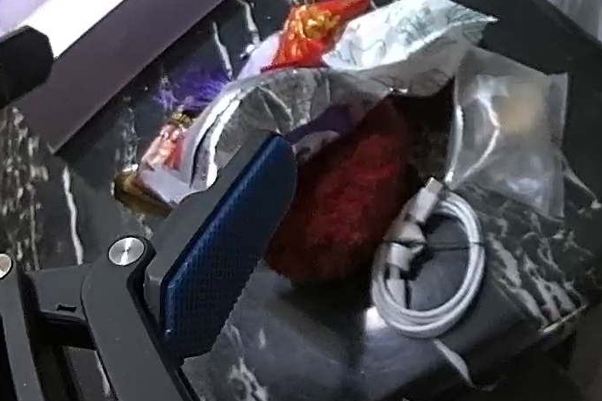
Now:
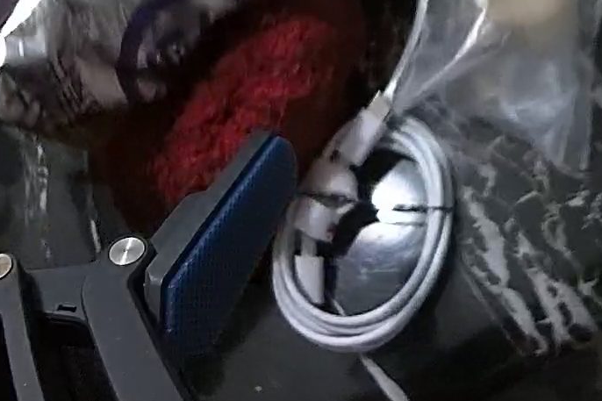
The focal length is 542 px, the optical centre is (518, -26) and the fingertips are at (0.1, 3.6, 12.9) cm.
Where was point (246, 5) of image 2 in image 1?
[348, 134]
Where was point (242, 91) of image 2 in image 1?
[350, 179]
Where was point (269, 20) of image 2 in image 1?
[360, 139]
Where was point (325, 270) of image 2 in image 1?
[405, 288]
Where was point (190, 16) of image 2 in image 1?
[315, 140]
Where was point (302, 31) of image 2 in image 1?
[379, 142]
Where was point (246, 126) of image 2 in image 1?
[353, 199]
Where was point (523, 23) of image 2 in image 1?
[519, 133]
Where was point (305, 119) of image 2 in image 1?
[390, 195]
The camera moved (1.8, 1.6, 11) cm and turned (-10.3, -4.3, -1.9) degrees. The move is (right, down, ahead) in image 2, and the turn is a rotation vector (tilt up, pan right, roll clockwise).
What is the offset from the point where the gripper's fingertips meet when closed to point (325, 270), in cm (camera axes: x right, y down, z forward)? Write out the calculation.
Same point in image 1: (405, 288)
Lens distortion: large, but it mostly cancels out here
Corrected for the turn = (405, 288) rotated by (10.3, 4.3, 1.9) degrees = (446, 163)
Disparity in x = 446 − 325 = 121 px
Pixels from centre = 446 − 518 = -72 px
Depth = (focal length × move right − pixels from centre × move ahead) / disparity = (542 × 1.8 − (-72) × 11) / 121 = (975.6 − (-792)) / 121 = 1767.6 / 121 = 14.6 cm
Right of the camera ≈ -6.1 cm
Down from the camera ≈ 9.4 cm
From the fingertips = (right, down, depth) − fingertips = (-6.1, 9.4, 14.6) − (0.1, 3.6, 12.9) = (-6.2, 5.8, 1.7) cm
Between the fingers? no
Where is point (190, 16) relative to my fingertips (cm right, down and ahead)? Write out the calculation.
Same point in image 1: (315, 140)
Lens distortion: too large to triangulate
Estimated depth ≈ 13.0 cm
Right of the camera ≈ -9.0 cm
Down from the camera ≈ 1.2 cm
From the fingertips = (right, down, depth) − fingertips = (-9.0, 1.2, 13.0) − (0.1, 3.6, 12.9) = (-9.1, -2.4, 0.1) cm
Between the fingers? no
